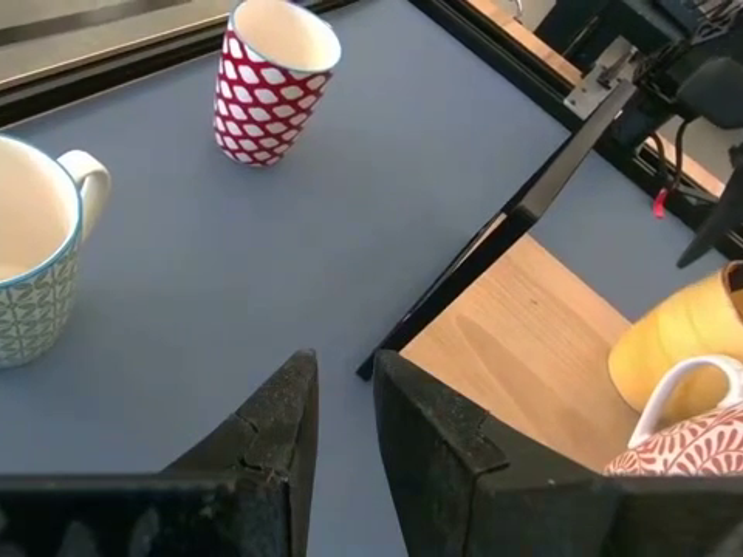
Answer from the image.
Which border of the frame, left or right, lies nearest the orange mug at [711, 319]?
Right.

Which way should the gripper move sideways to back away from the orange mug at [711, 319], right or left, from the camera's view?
Left.

